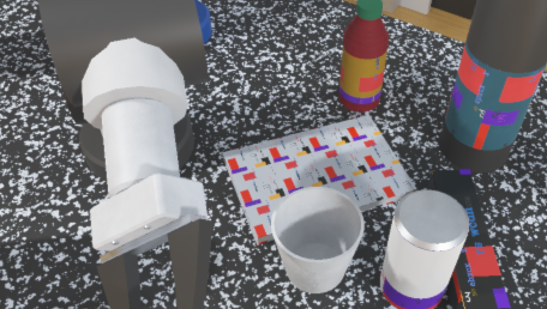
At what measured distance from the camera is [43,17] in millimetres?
422

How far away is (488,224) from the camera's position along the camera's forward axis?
631mm

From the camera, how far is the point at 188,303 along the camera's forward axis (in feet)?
1.206

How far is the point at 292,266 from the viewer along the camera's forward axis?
0.543 meters

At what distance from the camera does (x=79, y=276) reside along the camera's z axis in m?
0.607

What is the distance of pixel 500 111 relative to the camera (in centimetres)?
60.8

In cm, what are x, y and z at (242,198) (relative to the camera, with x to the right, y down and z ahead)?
(-3.3, 4.9, 65.1)

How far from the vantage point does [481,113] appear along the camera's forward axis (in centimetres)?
61.8

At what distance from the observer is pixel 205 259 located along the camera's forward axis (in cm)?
37.5

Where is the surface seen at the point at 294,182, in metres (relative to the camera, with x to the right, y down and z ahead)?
(0.024, 0.032, 0.664)

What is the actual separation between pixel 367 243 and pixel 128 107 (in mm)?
311

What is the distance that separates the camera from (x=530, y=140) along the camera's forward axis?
2.349 ft

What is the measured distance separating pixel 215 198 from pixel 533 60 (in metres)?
0.371

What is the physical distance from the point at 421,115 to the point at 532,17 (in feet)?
0.811

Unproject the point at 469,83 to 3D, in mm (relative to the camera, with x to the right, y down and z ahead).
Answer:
(210, -77, 609)
